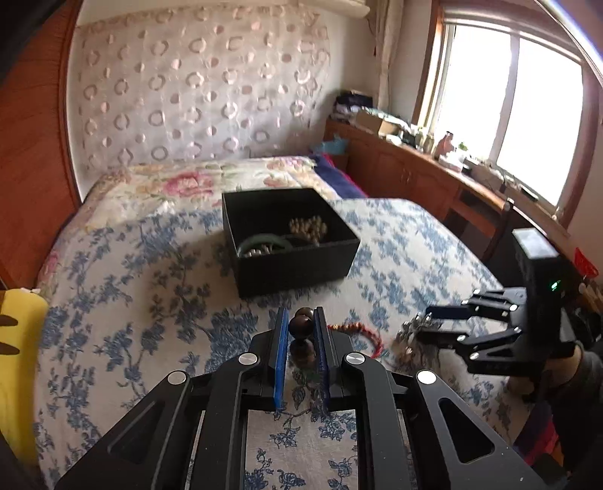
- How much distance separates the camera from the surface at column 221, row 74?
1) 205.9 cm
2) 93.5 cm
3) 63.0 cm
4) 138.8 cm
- 4
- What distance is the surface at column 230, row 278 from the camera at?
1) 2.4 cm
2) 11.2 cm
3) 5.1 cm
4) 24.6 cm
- 4
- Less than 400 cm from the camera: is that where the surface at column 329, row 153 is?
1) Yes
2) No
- 1
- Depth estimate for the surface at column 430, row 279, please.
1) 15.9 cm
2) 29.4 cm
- 2
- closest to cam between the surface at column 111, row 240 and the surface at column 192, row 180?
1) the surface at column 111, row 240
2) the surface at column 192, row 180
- 1
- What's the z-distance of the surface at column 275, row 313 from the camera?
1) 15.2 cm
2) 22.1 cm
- 2
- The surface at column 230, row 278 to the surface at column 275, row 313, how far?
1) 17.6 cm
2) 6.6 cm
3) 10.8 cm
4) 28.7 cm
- 2
